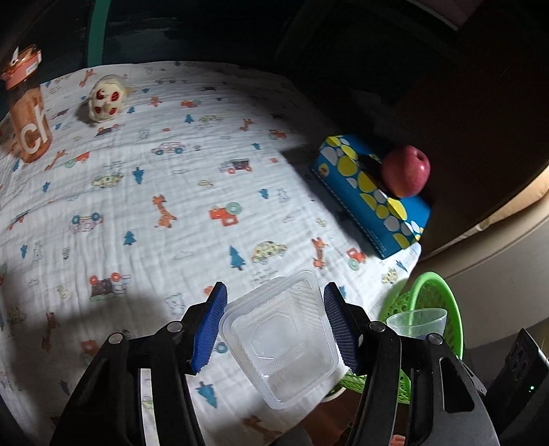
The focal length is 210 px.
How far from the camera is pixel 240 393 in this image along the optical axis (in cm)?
17.3

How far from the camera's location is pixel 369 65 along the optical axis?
42.3 centimetres

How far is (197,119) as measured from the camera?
1.138ft

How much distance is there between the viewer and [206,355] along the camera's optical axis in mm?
76

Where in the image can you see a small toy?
(105, 100)

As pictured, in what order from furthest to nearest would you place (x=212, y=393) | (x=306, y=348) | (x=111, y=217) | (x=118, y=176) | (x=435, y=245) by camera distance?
1. (x=435, y=245)
2. (x=118, y=176)
3. (x=111, y=217)
4. (x=212, y=393)
5. (x=306, y=348)

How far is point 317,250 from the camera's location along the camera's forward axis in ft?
0.998

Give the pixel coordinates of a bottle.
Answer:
(29, 120)

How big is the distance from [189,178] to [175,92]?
28.0 cm

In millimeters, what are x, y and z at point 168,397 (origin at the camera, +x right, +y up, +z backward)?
(-28, -44, -39)

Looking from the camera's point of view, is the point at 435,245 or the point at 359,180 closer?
the point at 359,180

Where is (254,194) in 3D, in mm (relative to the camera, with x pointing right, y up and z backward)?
(-29, 59, -311)

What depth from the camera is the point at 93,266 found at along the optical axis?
17.4cm

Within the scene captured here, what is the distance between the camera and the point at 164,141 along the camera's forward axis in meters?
0.290

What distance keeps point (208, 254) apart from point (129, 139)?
245 mm

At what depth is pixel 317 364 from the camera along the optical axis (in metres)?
0.125

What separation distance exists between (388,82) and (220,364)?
2.321 feet

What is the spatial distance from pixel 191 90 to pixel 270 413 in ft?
2.013

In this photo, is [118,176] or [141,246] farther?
[118,176]

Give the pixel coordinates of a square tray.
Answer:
[280, 343]
